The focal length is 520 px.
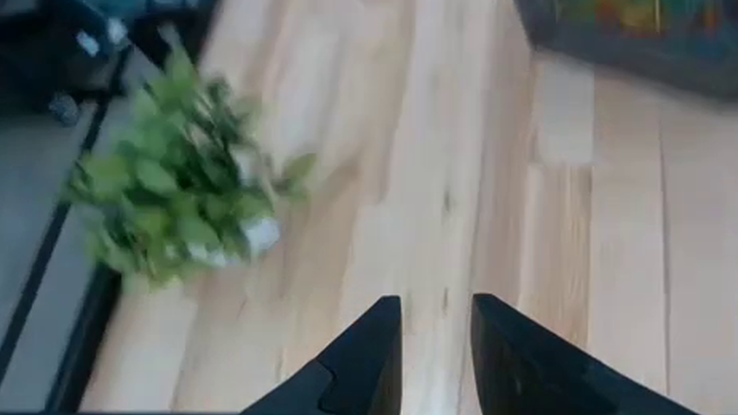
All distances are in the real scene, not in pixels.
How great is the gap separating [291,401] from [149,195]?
0.943 feet

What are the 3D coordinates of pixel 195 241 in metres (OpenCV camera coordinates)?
(-0.106, 0.021, 0.322)

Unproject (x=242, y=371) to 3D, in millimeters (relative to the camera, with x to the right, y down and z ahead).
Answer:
(-98, 127, 399)

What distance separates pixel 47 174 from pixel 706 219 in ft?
7.548

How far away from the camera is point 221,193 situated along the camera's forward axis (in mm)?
357

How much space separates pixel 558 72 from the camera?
403 mm

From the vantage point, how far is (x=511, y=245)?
0.359m

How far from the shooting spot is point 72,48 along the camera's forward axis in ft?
7.022

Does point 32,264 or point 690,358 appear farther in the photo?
point 32,264

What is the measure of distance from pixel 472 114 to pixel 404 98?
0.213ft

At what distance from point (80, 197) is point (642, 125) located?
1.256 feet

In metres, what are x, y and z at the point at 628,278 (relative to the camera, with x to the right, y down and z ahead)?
(0.166, 0.045, 0.320)

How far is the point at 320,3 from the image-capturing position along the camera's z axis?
0.548 meters

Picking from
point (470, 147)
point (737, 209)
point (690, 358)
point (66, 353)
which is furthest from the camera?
point (66, 353)

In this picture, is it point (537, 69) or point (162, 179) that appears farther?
point (537, 69)

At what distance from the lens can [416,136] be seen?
0.430m

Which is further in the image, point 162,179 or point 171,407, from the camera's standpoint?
point 171,407

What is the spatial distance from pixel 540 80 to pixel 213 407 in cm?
36.0

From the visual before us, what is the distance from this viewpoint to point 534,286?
340 millimetres

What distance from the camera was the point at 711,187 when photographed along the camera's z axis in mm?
323

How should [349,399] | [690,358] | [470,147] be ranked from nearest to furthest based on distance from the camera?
[349,399], [690,358], [470,147]

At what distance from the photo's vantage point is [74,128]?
2.139 metres

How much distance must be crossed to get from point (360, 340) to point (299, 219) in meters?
0.363
